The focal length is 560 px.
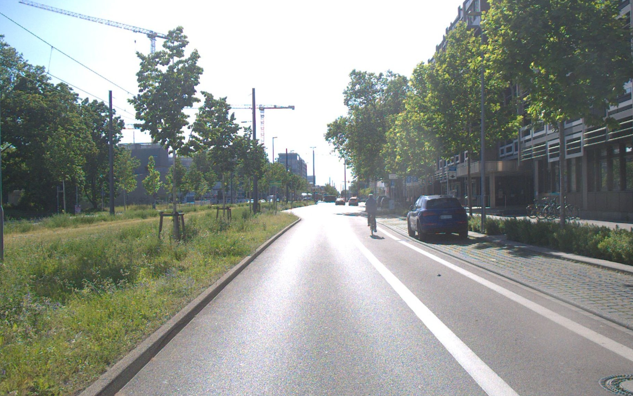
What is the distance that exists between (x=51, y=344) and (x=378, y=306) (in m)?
4.65

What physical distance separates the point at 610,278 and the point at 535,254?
15.1 ft

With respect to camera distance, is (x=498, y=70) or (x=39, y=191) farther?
(x=39, y=191)

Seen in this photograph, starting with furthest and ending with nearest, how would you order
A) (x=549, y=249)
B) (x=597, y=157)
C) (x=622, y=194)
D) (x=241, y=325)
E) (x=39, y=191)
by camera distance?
(x=39, y=191)
(x=597, y=157)
(x=622, y=194)
(x=549, y=249)
(x=241, y=325)

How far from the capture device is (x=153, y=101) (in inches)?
600

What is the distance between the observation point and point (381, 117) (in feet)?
221

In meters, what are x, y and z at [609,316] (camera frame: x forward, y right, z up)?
(7.48, 3.96, -1.52)

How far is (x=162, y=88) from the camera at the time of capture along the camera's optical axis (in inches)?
649

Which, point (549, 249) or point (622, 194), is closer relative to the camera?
point (549, 249)

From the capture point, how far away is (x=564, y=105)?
15.2 metres

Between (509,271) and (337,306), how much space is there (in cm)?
527

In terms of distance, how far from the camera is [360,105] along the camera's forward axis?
69.6 metres

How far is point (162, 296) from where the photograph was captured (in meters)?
8.59

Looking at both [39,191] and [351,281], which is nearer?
[351,281]

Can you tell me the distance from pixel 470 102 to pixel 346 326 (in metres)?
21.3

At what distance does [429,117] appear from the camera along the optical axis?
87.4 ft

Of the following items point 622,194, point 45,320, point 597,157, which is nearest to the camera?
point 45,320

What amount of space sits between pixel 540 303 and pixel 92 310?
21.4ft

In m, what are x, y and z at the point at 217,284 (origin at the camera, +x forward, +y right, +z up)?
(9.88, -1.75, -1.46)

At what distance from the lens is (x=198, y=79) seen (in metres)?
16.7

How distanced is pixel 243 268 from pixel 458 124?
16.6m

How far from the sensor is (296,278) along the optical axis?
11.3m

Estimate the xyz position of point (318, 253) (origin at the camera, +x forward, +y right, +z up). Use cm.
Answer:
(1705, 7, -160)
